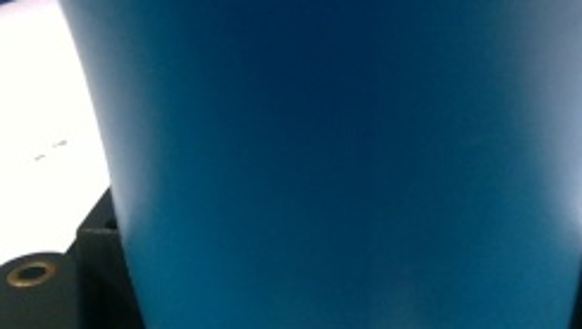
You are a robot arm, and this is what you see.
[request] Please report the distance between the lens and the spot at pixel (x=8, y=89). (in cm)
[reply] Approximately 25.2 cm.
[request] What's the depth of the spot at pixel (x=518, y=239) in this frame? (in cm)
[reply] Somewhere near 5.3 cm.
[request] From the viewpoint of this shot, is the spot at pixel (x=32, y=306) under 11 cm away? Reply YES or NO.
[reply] YES
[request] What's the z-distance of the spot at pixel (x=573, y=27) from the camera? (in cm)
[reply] The spot at pixel (x=573, y=27) sits about 4.3 cm away.
